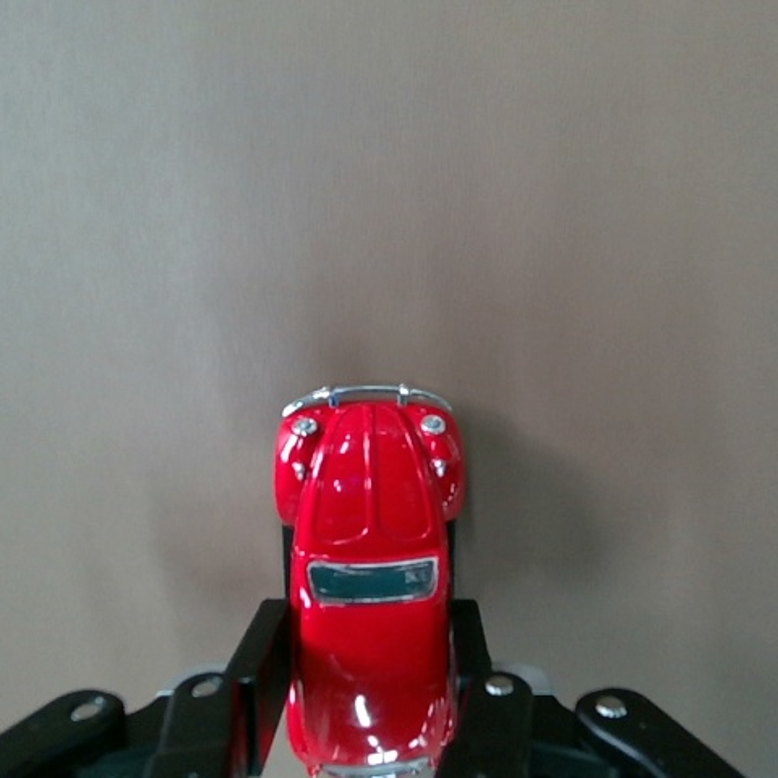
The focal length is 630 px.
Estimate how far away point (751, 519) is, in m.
0.168
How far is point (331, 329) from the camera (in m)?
0.151
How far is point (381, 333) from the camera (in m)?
0.153
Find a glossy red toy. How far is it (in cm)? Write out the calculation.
Pixel: (371, 478)
Edge pixels: (289, 581), (449, 581)
Apparent span = 449 − 289 = 160 px
Physical span ≈ 3.5 cm
Distance = focal length × physical span ÷ apparent span = 630 × 3.5 ÷ 160 = 13.8 cm
